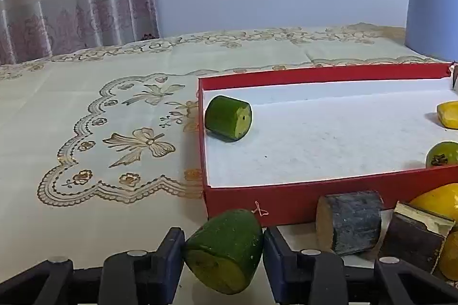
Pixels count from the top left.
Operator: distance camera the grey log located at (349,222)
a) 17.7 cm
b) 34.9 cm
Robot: a) 17.7 cm
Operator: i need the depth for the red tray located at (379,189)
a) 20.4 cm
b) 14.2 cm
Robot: a) 20.4 cm
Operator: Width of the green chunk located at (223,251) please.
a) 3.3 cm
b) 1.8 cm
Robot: a) 3.3 cm
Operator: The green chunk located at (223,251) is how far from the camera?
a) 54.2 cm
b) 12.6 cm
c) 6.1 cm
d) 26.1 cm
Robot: b) 12.6 cm
